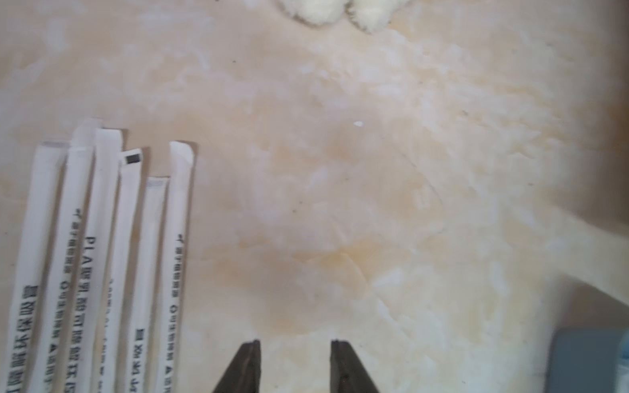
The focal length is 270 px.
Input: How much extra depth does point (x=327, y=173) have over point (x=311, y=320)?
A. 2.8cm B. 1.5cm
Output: A
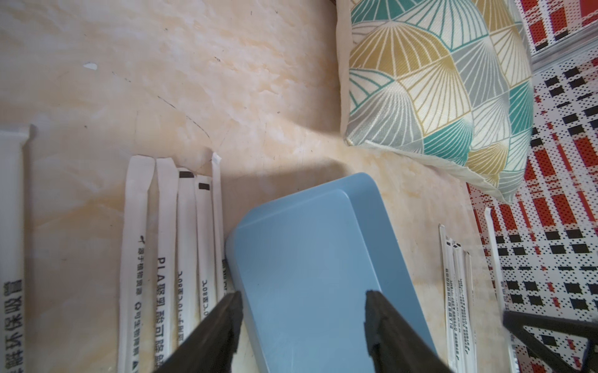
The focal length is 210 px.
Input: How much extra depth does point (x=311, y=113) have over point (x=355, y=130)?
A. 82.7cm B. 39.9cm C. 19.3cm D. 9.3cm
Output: D
